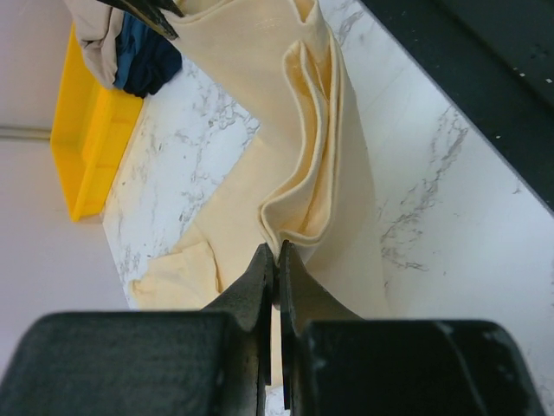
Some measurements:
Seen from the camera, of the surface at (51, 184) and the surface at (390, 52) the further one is the surface at (51, 184).
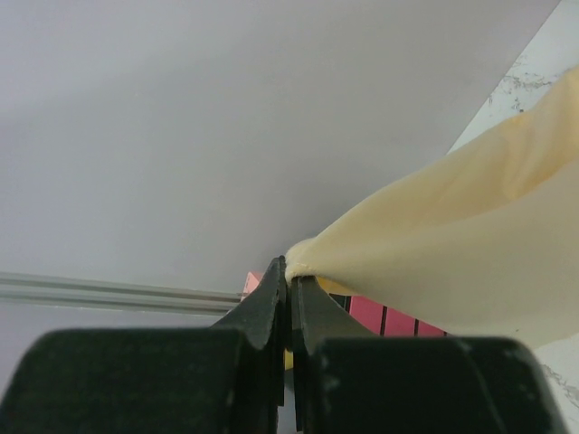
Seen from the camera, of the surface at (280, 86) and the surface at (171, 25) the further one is the surface at (280, 86).
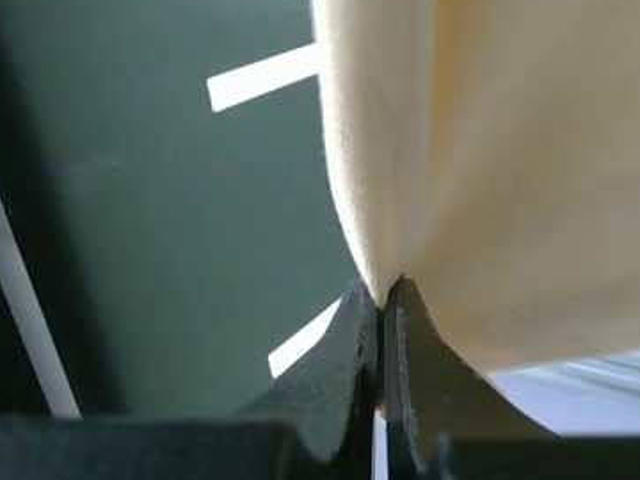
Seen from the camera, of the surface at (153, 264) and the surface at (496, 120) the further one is the surface at (153, 264).
